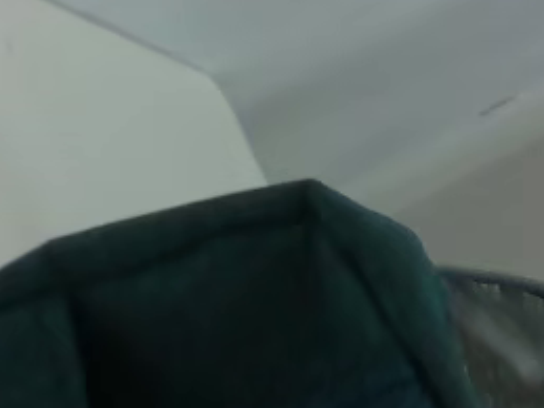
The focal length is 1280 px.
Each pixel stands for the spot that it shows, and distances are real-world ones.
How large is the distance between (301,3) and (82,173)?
270mm

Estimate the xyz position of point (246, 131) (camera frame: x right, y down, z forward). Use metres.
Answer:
(-0.020, -0.059, 1.039)

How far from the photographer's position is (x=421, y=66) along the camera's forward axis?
106.4 centimetres

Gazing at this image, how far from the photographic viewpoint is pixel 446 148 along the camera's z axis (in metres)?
1.39

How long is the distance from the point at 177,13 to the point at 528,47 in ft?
1.60

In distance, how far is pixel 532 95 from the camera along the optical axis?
1.32 m

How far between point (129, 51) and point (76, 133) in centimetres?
14.8

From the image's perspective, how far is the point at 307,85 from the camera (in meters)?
0.99

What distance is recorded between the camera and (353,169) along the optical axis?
1.32 metres

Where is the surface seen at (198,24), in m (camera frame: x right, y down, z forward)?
(-0.045, -0.111, 0.786)

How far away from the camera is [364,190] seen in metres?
1.42

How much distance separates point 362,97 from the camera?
108.2cm

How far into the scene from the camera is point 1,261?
0.48m

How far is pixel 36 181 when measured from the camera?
21.65 inches

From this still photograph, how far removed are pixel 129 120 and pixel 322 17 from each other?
21.6cm

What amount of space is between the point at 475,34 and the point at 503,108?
0.967 ft

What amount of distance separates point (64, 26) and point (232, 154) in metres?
0.20

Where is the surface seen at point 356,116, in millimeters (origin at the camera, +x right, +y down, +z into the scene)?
(74, -77, 1130)
